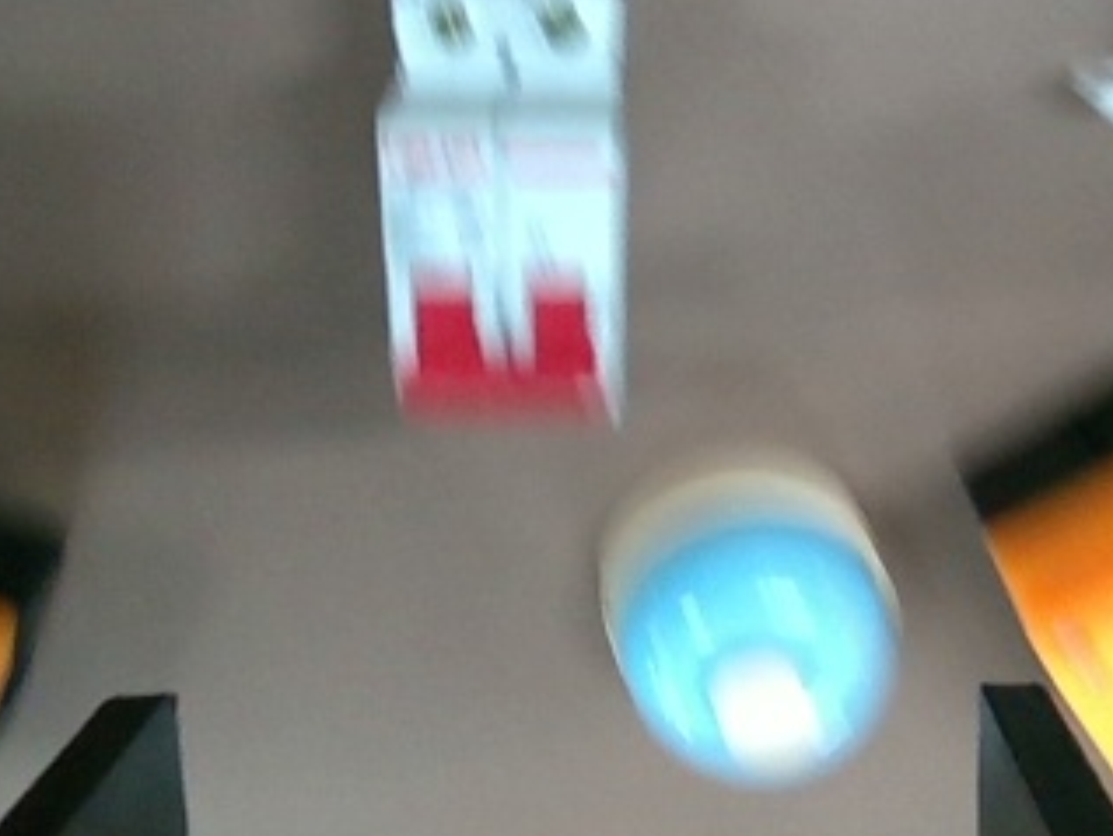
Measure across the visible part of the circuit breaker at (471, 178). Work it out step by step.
Actual size ≈ 3.6 cm
Endpoints: (383, 178), (621, 178)
Apparent size = 621 − 383 = 238 px
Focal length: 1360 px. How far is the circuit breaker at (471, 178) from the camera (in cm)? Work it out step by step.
Distance from the camera = focal length × actual size / apparent size = 1360 × 3.6 / 238 = 20.6 cm
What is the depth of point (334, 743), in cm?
32.6
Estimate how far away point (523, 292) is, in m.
0.21
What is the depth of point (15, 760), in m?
0.32
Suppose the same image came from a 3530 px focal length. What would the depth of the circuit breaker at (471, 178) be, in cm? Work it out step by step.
Distance from the camera = focal length × actual size / apparent size = 3530 × 3.6 / 238 = 53.4 cm
